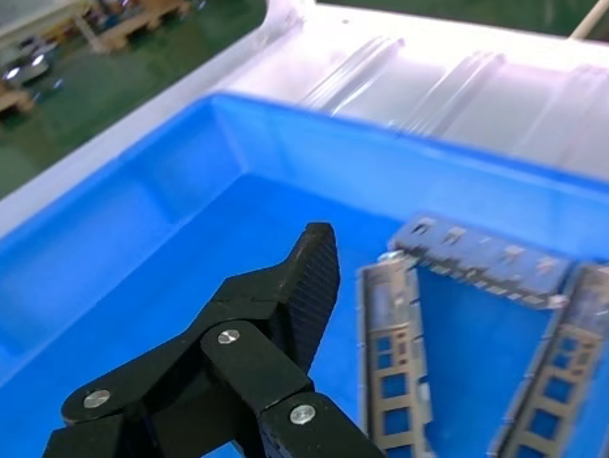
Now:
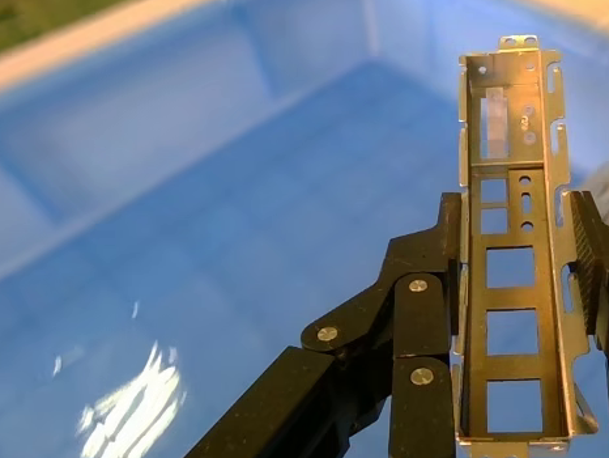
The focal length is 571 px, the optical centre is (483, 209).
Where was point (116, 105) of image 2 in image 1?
[51, 256]
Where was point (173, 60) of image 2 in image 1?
[88, 215]
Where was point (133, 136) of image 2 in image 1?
[67, 276]
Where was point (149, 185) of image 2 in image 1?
[86, 310]
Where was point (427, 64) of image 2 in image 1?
[284, 173]
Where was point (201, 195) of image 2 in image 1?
[129, 307]
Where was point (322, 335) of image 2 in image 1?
on the gripper
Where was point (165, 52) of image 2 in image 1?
[81, 210]
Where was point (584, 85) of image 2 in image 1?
[387, 166]
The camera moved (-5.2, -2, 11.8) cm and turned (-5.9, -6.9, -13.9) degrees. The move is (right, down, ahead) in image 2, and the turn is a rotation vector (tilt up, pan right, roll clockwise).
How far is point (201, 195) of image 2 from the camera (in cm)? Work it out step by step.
Same point in image 1: (129, 307)
Lens distortion: small
Without the rotation = (129, 307) rotated by (5.9, 6.9, 13.9) degrees = (214, 170)
Parallax in y = 170 - 195 = -25 px
Pixels from centre = 170 - 209 = -39 px
Depth = (focal length * move down - pixels from centre * move ahead) / parallax = (571 * (-2) - (-39) * 11.8) / (-25) = (-1142 - (-460.2)) / (-25) = -681.8 / (-25) = 27.3 cm
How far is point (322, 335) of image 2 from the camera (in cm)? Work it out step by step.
Same point in image 1: it moves with the camera, so can't triangulate
Estimated depth: about 10.9 cm
